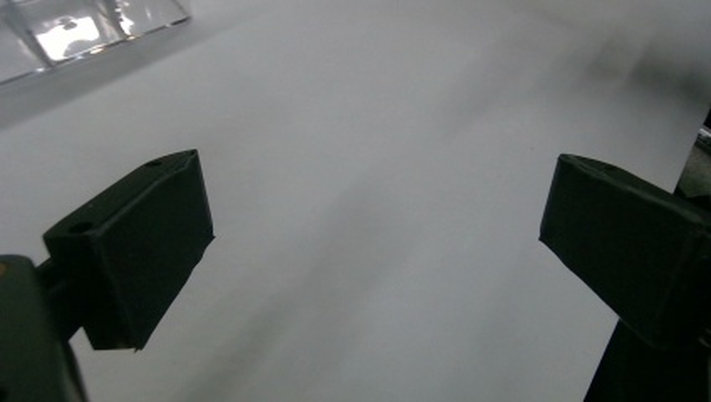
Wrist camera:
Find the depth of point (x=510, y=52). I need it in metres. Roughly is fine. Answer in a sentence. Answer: Measured from the camera, point (x=510, y=52) is 0.28 m away.
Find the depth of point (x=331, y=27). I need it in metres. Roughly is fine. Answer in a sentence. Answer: Measured from the camera, point (x=331, y=27) is 0.25 m away.
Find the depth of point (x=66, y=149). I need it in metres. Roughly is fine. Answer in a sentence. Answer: Measured from the camera, point (x=66, y=149) is 0.17 m away.
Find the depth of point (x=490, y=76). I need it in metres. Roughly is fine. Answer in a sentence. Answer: Measured from the camera, point (x=490, y=76) is 0.26 m away.
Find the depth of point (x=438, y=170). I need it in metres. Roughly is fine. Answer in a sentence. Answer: Measured from the camera, point (x=438, y=170) is 0.21 m away.
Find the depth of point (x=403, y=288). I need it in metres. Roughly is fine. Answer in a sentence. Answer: Measured from the camera, point (x=403, y=288) is 0.17 m away.
